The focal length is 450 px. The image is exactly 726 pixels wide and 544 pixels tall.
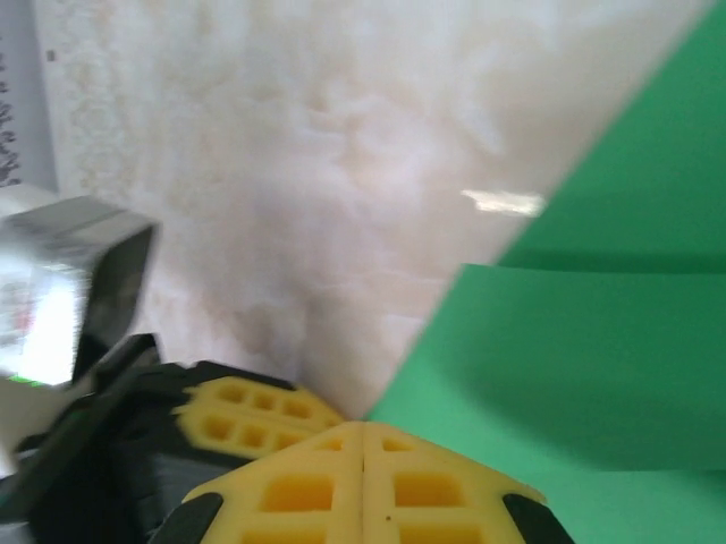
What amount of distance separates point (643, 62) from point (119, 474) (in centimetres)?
16.3

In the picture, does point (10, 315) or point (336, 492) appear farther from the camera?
point (10, 315)

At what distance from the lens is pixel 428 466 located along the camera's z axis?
2.79 inches

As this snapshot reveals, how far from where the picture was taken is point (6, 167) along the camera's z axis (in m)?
0.536

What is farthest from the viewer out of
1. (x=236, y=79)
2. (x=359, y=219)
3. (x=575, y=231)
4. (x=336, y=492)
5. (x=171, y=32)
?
(x=171, y=32)

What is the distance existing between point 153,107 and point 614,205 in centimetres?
26.5

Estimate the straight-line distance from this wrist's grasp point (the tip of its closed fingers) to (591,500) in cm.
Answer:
5.1

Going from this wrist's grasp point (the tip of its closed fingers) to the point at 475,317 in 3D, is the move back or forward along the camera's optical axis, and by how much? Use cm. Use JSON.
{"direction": "forward", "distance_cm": 2.0}

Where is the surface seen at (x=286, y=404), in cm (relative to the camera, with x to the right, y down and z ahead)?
(-2.8, 4.6, 16.1)

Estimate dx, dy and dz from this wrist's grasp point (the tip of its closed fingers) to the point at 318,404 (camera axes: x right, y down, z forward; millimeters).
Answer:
(-17, 11, 70)

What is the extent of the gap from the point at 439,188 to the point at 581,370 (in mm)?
57

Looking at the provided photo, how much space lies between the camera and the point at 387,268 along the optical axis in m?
0.138

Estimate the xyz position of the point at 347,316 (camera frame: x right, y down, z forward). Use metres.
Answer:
(-0.006, 0.014, 0.156)

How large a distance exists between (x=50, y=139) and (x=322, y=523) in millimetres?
641

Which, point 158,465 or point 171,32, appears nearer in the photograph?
point 158,465

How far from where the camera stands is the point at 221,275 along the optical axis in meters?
0.227

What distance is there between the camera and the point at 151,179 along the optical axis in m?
0.288

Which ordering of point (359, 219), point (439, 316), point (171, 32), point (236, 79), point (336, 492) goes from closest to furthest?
point (336, 492) → point (439, 316) → point (359, 219) → point (236, 79) → point (171, 32)

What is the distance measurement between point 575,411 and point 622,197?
0.045 meters

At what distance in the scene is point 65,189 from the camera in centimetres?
51.4

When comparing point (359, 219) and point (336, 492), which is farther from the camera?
point (359, 219)

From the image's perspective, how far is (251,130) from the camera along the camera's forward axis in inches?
7.35

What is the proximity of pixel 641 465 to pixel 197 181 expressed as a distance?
0.725 ft

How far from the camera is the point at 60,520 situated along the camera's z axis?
11.1 centimetres

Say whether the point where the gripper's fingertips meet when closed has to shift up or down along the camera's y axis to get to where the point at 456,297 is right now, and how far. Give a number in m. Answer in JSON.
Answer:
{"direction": "up", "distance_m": 0.030}

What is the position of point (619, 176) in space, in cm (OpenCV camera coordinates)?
(5.0, -2.0, 8.6)

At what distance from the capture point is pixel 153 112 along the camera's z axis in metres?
0.267
